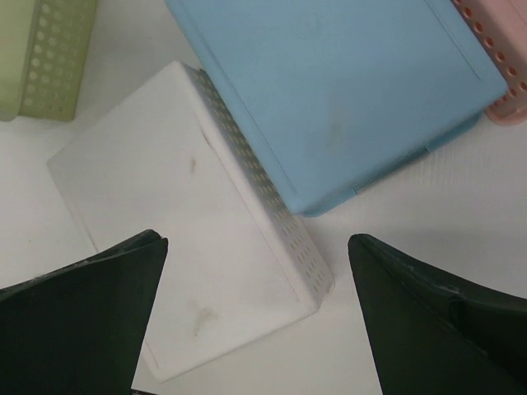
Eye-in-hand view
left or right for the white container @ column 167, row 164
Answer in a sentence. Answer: In this image, the white container @ column 167, row 164 sits on the gripper's left.
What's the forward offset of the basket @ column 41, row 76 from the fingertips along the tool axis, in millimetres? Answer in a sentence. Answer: Along where the gripper points, the separation between its tips and the basket @ column 41, row 76 is 256mm.
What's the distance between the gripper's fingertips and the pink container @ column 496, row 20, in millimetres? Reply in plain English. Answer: Straight-line range from the fingertips to the pink container @ column 496, row 20: 248mm.
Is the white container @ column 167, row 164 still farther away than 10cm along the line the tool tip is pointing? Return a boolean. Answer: true
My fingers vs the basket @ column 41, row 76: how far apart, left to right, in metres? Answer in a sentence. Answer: The lateral shift required before the jaws line up with the basket @ column 41, row 76 is 0.249m left.
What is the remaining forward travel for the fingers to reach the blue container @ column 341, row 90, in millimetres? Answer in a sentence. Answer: Along the gripper's pointing direction, the blue container @ column 341, row 90 lies ahead of the fingertips by 156mm.
